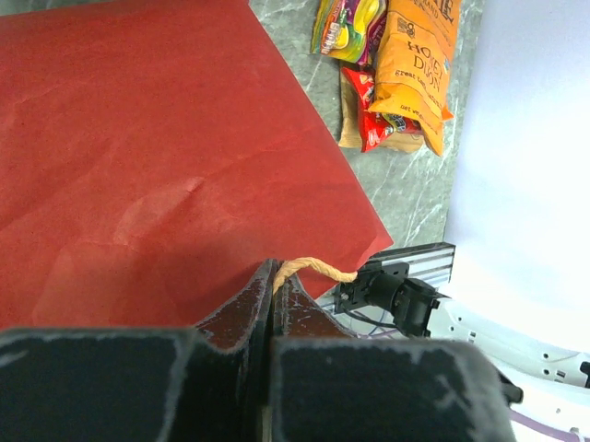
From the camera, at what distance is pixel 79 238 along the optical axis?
0.534 feet

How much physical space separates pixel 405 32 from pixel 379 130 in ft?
0.42

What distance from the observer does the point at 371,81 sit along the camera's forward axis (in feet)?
1.55

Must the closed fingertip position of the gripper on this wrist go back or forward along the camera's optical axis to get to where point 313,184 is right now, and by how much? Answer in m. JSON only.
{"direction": "forward", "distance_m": 0.055}

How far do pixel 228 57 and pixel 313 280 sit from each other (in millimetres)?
159

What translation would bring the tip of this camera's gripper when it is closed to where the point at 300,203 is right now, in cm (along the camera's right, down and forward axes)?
(0.2, -2.9, 4.5)

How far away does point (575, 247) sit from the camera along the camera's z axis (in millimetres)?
663

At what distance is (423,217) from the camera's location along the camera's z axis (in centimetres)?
74.8

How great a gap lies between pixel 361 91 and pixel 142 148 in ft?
1.16

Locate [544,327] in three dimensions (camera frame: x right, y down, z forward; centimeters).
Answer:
(49.9, 20.7, 71.1)

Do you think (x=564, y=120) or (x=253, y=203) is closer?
(x=253, y=203)

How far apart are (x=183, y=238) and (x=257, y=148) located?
68 mm

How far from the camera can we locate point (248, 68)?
0.23 metres

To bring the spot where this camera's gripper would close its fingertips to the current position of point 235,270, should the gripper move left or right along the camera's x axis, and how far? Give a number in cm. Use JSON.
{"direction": "left", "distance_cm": 2.8}

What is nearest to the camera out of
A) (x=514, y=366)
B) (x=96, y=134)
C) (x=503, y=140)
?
(x=96, y=134)

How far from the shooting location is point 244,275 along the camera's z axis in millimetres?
166

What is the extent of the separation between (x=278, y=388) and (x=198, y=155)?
0.18 m

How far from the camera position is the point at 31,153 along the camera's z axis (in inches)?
6.86

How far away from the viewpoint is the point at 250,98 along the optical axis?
0.726 ft

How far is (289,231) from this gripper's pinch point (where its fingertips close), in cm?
3.6

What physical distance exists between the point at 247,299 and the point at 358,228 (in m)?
0.11

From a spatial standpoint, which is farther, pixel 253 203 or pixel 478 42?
pixel 478 42

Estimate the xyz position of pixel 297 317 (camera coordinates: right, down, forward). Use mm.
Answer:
(1, 23, 90)

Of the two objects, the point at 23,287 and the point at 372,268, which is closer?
the point at 23,287

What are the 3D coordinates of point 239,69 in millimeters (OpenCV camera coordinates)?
(-35, -98, 228)

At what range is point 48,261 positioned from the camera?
15.5 centimetres

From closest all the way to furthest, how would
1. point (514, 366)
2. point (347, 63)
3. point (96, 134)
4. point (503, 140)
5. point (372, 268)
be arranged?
point (96, 134) < point (514, 366) < point (347, 63) < point (372, 268) < point (503, 140)
